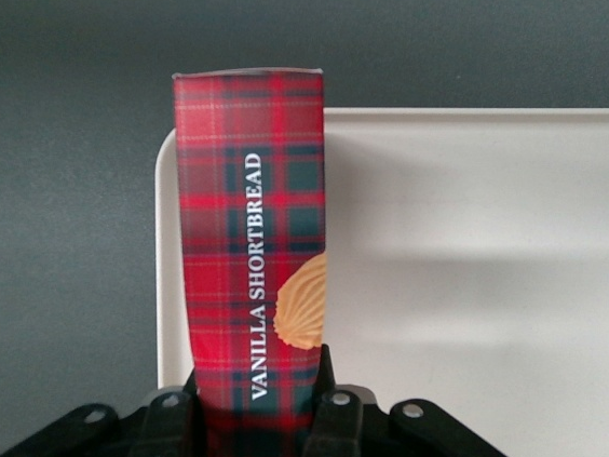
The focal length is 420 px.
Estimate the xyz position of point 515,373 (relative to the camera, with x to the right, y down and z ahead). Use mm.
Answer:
(119, 82, 239)

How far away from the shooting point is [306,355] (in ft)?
0.39

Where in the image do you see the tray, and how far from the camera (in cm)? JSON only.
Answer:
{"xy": [484, 264], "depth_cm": 23.8}

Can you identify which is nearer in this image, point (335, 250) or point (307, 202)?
point (307, 202)

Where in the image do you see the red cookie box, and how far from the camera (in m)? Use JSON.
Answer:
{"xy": [254, 276], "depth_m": 0.115}

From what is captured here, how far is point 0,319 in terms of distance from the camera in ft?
0.75

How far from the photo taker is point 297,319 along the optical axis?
116 millimetres

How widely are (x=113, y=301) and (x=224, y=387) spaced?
142mm

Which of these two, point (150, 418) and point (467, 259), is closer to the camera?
point (150, 418)

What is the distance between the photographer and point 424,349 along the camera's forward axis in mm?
236

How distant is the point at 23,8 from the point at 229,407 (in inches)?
9.72

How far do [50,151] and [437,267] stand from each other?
227 millimetres

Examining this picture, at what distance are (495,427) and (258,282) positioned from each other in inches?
7.80

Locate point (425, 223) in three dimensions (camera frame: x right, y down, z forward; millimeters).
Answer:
(68, -3, 236)

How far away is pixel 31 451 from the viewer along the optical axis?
0.307 ft

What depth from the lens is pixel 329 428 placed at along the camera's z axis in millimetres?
99

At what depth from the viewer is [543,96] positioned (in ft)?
0.78

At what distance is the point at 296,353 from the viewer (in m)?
0.12

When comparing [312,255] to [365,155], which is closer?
[312,255]
